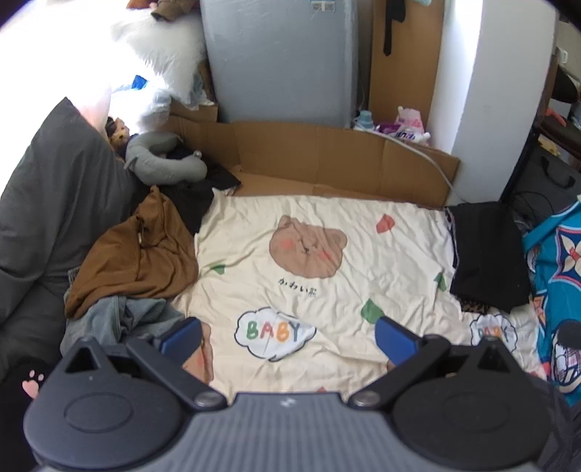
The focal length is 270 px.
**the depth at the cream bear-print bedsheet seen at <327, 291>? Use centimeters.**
61.6

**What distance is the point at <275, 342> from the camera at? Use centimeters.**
54.5

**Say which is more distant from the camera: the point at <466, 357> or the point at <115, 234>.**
point at <115, 234>

